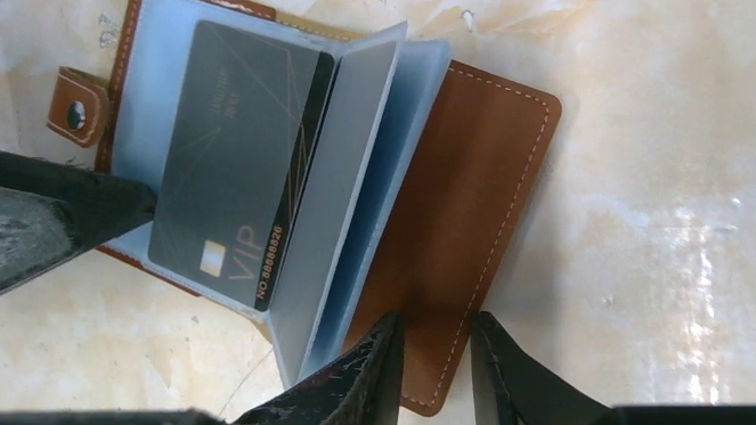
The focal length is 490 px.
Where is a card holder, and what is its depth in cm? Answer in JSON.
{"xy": [412, 263], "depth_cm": 15.8}
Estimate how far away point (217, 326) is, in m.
0.18
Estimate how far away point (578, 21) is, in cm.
14.4
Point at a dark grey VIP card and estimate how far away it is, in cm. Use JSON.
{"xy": [257, 82], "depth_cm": 15.6}
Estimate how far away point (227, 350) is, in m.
0.18
